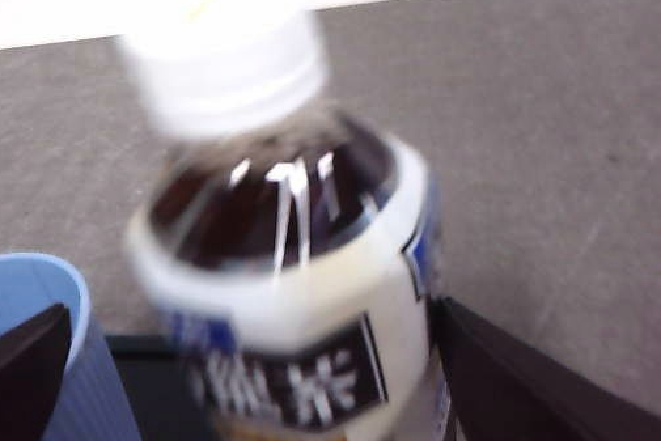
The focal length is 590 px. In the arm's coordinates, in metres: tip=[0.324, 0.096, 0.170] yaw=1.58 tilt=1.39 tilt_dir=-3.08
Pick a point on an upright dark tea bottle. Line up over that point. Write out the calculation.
Upright dark tea bottle: pixel (282, 261)
Where the gripper would land: (257, 320)
Gap right in the image ≈ 0.011 m
Gap up in the image ≈ -0.016 m, after correcting for the viewing angle (in raw pixels, the point is above the landing spot)
Image right, in the arm's axes = (cos(yaw), sin(yaw)) = (cos(1.58), sin(1.58)) = (-0.009, 1.000)
Image up, in the arm's axes = (-sin(yaw), cos(yaw)) = (-1.000, -0.009)
Move = gap right · image right + gap up · image up = 0.011 · (-0.009, 1.000) + (-0.016) · (-1.000, -0.009) = (0.016, 0.011) m
New position = tip + move = (0.324, 0.096) + (0.016, 0.011) = (0.340, 0.107) m
Distance to move = √(0.016² + 0.011²) = 0.019 m
Lined up already (within 0.02 m)? 0.019 < 0.02, so yes
